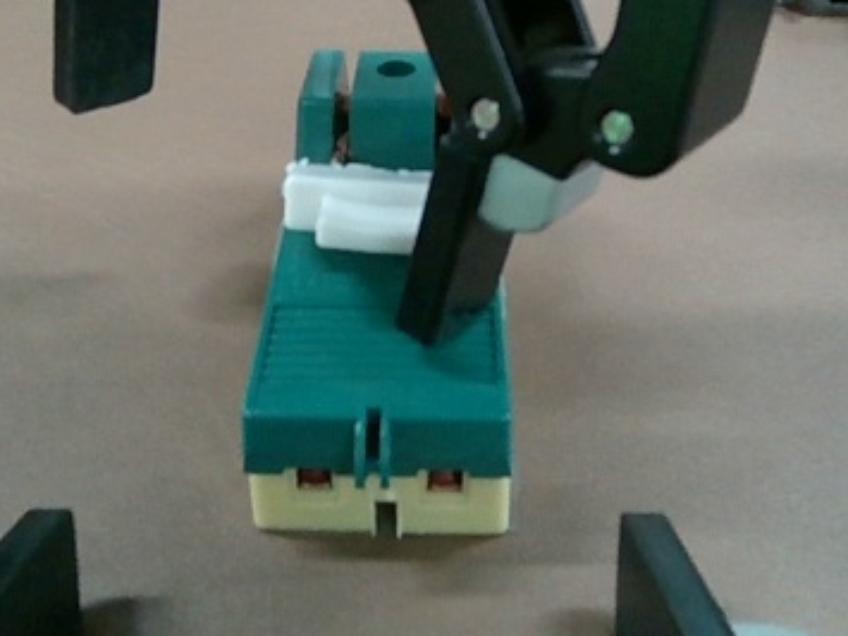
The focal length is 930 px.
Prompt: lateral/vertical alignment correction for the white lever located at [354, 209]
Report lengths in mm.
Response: Right 1 mm and up 64 mm

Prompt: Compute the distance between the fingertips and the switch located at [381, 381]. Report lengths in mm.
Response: About 40 mm

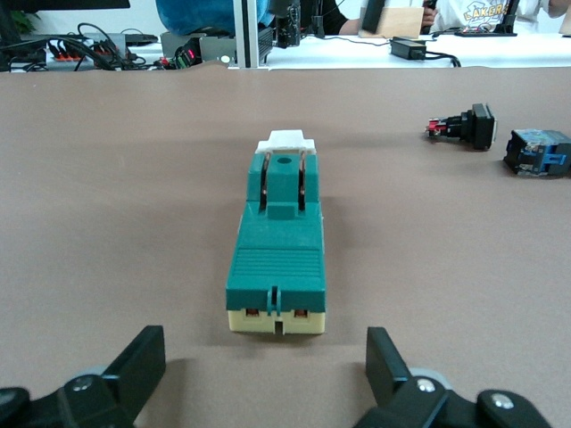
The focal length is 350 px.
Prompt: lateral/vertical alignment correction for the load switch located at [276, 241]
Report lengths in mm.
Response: Right 4 mm and up 50 mm

